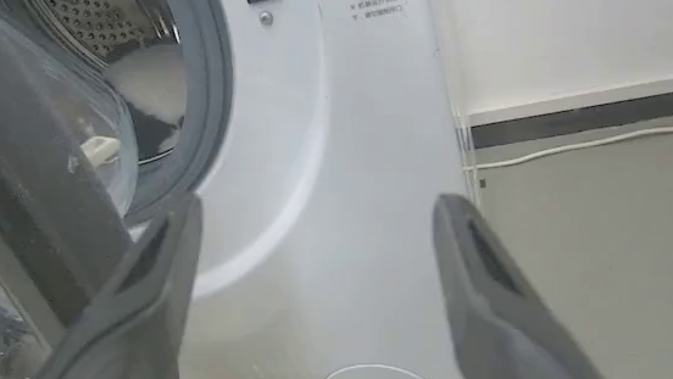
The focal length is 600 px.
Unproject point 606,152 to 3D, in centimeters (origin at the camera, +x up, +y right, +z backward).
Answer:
(5.6, 40.2, -91.7)

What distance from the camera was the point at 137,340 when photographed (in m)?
0.08

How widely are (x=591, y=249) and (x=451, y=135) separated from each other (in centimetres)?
47.3

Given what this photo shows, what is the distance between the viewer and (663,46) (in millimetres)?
876

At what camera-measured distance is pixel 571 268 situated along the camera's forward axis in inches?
29.93

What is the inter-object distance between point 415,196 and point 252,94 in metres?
0.13

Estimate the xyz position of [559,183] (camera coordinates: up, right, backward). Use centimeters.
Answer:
(1.0, 32.3, -89.5)

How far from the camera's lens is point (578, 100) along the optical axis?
940mm

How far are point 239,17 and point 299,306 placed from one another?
0.793 feet

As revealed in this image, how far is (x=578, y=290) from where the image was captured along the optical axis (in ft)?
2.39

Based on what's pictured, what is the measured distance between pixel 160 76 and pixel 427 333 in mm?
397

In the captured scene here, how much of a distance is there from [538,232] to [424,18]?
55.4cm

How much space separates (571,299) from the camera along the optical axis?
718 mm

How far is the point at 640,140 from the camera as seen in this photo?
3.018ft

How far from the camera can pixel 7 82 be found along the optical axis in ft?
0.55

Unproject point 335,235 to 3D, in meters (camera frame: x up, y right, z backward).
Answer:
(-0.034, -0.002, -0.446)

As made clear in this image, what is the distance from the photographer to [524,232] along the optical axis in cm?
83.1

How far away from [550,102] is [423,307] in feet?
1.92
